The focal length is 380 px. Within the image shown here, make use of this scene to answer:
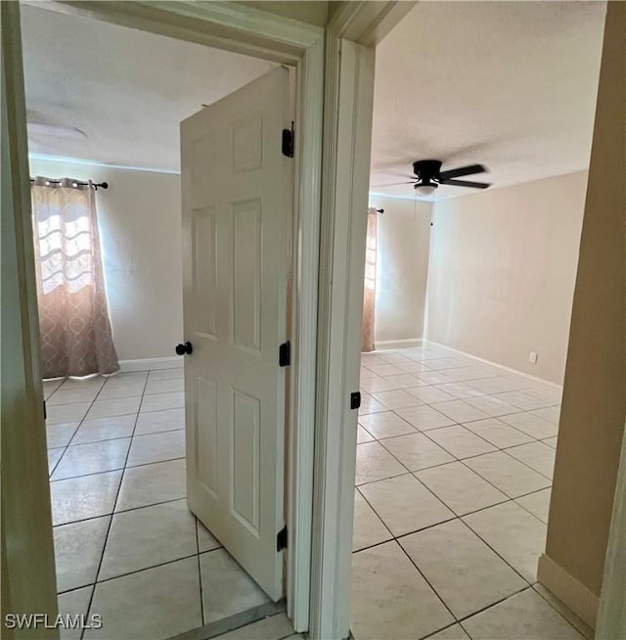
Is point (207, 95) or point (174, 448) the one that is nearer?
point (207, 95)

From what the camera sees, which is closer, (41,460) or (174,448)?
(41,460)

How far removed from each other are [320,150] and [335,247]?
301 mm

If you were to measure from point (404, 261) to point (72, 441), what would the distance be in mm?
4658

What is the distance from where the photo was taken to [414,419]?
3285 millimetres

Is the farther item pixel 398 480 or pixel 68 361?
pixel 68 361

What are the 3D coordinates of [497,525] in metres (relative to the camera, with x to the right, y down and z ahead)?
(0.96, 1.07, 1.98)

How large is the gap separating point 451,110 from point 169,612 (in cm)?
292

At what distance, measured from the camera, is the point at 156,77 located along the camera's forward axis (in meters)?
2.02

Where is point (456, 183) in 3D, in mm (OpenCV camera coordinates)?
(1363, -1298, 3633)

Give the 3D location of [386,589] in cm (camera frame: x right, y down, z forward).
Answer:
(31, 112, 159)

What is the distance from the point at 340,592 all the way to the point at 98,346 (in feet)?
12.3

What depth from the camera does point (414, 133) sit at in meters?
2.78

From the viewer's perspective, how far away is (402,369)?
4.82 meters

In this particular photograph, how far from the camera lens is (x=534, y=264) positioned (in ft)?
14.1

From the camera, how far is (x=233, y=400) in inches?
62.6

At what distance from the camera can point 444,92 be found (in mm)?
2129

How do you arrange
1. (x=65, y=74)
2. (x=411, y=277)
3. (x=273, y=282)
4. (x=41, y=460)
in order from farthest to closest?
(x=411, y=277), (x=65, y=74), (x=273, y=282), (x=41, y=460)

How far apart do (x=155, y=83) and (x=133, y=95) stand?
0.79ft

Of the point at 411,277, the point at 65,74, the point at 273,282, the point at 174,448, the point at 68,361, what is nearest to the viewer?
the point at 273,282

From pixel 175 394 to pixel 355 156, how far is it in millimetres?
3239

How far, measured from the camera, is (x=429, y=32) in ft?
5.24

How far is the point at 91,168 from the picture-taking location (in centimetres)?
401
